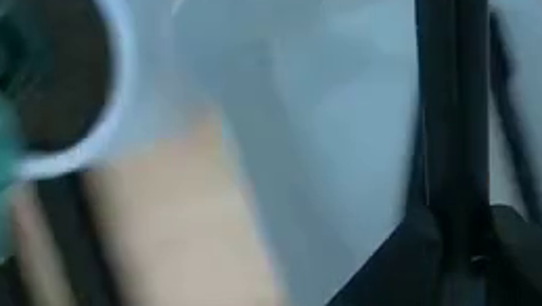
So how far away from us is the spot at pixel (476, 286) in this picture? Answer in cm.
9.7 centimetres
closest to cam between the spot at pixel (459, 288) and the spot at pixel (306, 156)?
the spot at pixel (459, 288)
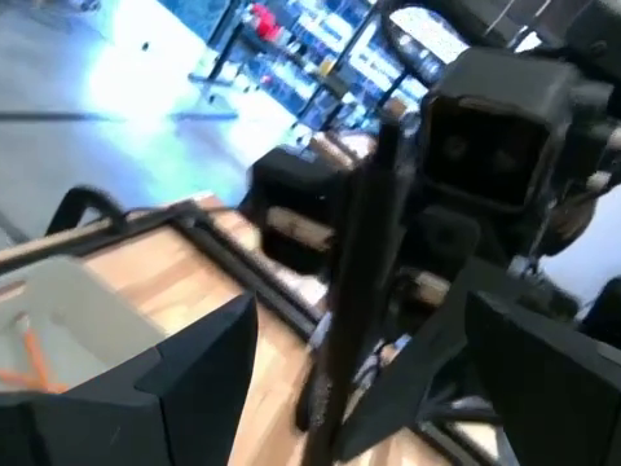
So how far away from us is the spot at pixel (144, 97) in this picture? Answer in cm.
321.2 centimetres
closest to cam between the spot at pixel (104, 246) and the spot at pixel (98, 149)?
the spot at pixel (104, 246)
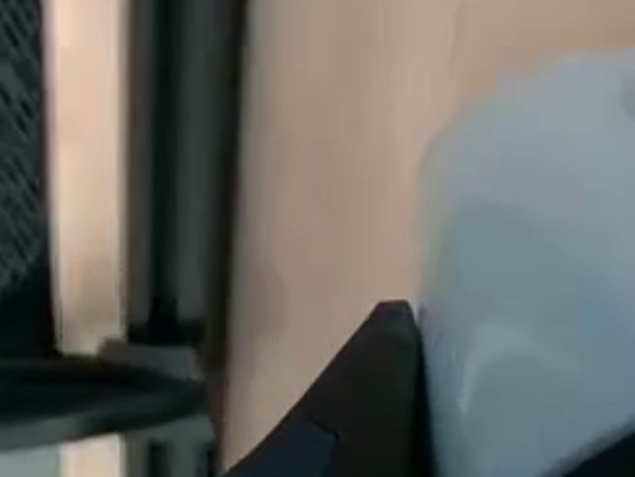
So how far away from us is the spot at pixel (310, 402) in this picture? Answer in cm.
7.7 centimetres
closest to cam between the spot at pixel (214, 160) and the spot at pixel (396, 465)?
the spot at pixel (396, 465)
